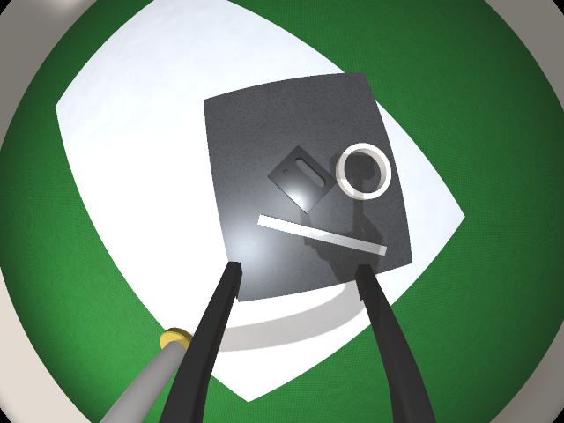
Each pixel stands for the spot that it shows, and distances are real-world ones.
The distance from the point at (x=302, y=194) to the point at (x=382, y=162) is 0.150 m.
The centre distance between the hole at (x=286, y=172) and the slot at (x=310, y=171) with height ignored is 0.039 m.
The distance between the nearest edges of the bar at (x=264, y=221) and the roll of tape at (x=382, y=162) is 0.066 m.
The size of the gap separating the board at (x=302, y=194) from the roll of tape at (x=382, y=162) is 0.004 m.
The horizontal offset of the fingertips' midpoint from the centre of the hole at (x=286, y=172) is 0.103 m.
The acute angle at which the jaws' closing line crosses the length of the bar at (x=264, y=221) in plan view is 13°.
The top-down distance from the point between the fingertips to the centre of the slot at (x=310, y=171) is 0.107 m.
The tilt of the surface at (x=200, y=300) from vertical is 90°.
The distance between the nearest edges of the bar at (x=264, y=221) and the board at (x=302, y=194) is 0.020 m.
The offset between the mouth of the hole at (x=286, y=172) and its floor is 0.006 m.
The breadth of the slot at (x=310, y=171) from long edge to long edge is 0.016 m.
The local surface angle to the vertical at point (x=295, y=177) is 90°.
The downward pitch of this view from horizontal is 88°.
